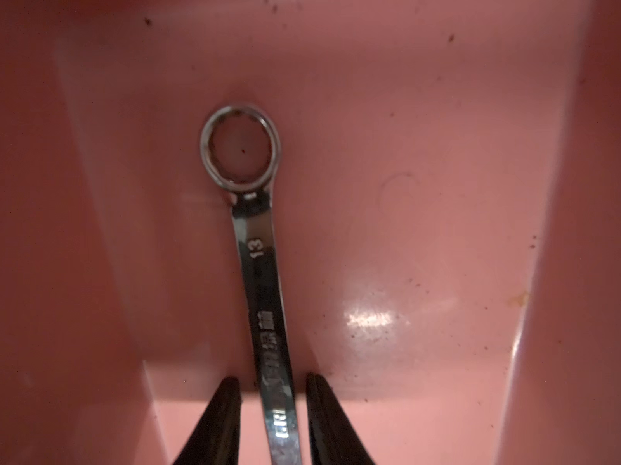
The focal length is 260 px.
**Question:** how far till the fingertips are even with the slim chrome steel wrench
**Answer:** Ignoring sideways offset, the slim chrome steel wrench is ahead of the fingertips along the approach axis by 0.008 m.

**Question:** Which horizontal and vertical shift centers the end effector on the slim chrome steel wrench?
**Answer:** To aim the arm at the slim chrome steel wrench, jog it 0.007 m left and 0.066 m up.

